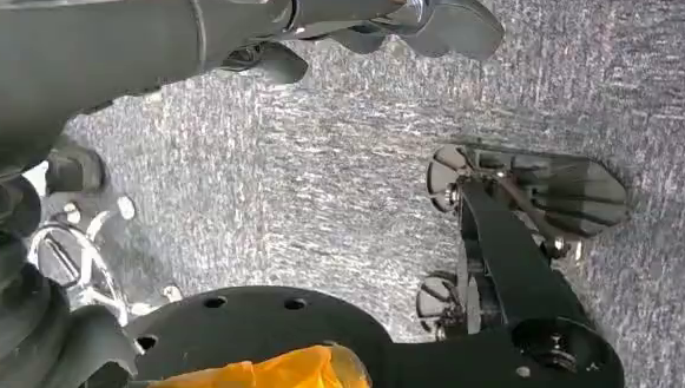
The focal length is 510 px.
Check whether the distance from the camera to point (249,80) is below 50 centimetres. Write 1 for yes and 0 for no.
0
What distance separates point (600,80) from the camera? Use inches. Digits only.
21.7
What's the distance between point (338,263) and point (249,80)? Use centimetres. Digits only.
33.1
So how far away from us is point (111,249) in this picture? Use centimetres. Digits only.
118.7
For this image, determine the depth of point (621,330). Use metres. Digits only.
0.627
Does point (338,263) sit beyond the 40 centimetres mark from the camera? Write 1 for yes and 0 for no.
1
